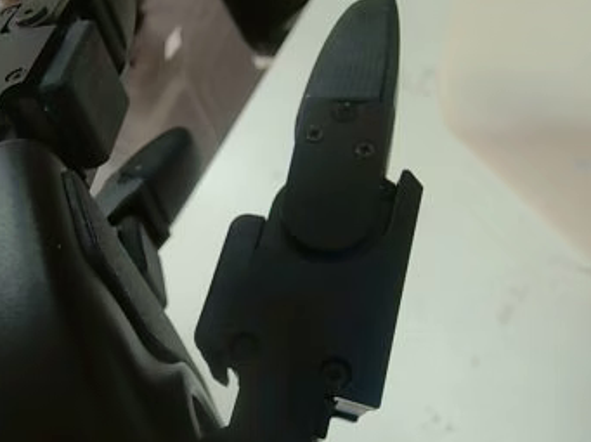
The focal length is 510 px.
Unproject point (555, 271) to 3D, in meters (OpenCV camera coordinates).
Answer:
(0.138, 0.028, 0.296)

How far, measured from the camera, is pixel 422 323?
1.085ft

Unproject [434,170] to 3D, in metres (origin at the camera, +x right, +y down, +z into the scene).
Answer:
(0.094, -0.033, 0.375)

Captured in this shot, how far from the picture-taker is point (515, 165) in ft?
0.55

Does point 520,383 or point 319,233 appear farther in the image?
point 520,383

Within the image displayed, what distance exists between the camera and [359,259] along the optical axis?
8.4cm

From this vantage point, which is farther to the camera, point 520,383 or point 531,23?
point 520,383

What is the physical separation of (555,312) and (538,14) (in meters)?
0.18

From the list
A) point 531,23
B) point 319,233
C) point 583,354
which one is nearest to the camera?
point 319,233

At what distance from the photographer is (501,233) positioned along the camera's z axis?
323mm

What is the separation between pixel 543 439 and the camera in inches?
10.41

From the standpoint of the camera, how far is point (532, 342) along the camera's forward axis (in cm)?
28.7

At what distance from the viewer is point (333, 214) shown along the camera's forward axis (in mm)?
86

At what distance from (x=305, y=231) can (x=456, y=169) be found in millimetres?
299

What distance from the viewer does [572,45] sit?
150 mm

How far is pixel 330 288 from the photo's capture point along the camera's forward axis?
0.08m

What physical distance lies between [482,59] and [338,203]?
0.333ft

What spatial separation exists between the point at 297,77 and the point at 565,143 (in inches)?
16.25

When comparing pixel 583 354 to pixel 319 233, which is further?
pixel 583 354

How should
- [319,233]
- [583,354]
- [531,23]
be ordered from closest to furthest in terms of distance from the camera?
[319,233] < [531,23] < [583,354]

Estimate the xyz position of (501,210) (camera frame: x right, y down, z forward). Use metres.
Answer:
(0.122, -0.005, 0.330)

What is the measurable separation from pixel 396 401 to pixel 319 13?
15.48 inches
